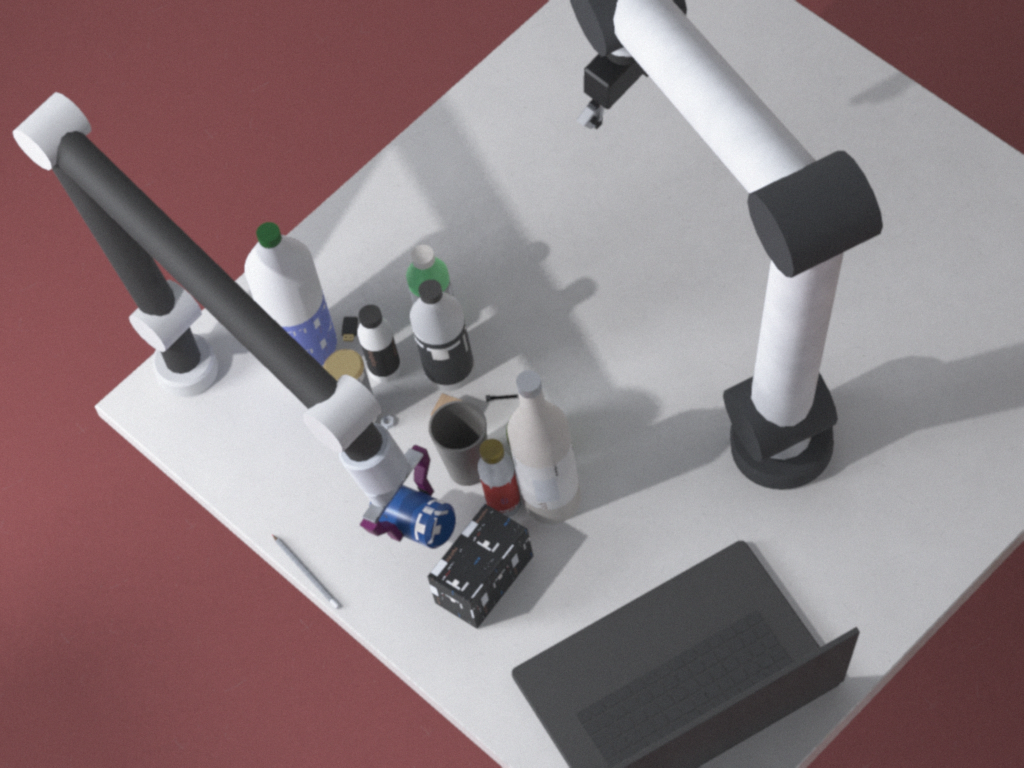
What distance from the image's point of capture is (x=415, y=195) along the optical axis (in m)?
4.014

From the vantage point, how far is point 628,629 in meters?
3.631

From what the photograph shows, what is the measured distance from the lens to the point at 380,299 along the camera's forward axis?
3934 mm

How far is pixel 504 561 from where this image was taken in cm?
363.2

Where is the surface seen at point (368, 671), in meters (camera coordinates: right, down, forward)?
(-0.214, 0.429, 4.324)

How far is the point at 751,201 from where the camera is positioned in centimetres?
311.3

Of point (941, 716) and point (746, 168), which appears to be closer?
point (746, 168)

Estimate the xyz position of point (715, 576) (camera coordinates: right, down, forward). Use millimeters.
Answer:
(257, 243, 3655)

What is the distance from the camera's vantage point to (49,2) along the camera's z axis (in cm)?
503.9

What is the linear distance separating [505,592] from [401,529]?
16.2 centimetres

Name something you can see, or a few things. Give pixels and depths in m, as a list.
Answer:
- bottle (498, 478): 3.655 m
- plug (349, 328): 3.906 m

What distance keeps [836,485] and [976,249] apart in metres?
0.403

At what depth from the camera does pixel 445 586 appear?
361.5 centimetres

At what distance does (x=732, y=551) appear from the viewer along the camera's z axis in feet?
12.042

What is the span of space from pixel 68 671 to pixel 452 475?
916 millimetres

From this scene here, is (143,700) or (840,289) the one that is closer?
(840,289)

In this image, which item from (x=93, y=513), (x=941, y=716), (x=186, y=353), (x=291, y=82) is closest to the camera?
(x=186, y=353)

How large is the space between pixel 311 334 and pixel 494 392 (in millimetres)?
258
